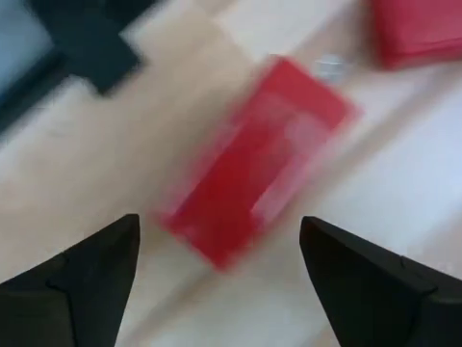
the red block at (x=429, y=30) side relative to gripper (left/right):
Right.
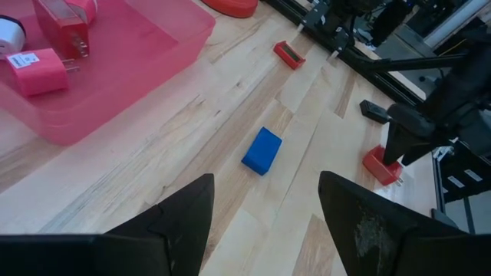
the red block at (x=386, y=173) side relative to gripper (left/right):
Right.
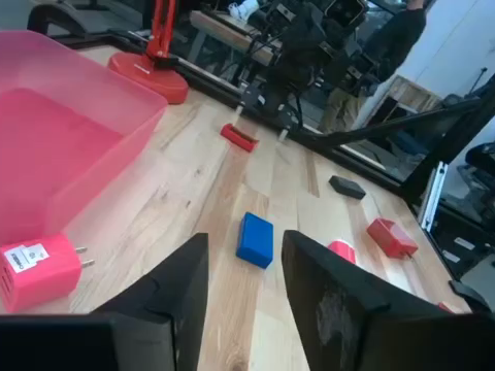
the translucent pink plastic tray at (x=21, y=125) side relative to gripper (left/right):
Left.
